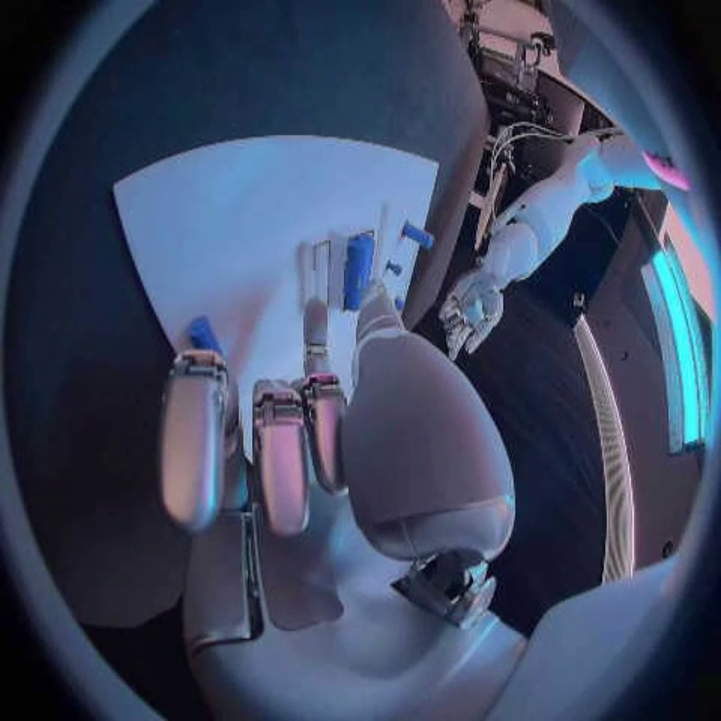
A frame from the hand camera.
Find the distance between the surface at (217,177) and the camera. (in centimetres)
About 7.4 centimetres

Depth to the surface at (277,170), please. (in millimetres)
About 99 millimetres

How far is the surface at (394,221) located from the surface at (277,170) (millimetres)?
About 175 millimetres

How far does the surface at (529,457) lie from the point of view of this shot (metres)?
About 0.829 metres

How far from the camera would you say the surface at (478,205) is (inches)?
About 45.8 inches

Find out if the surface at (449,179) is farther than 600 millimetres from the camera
No

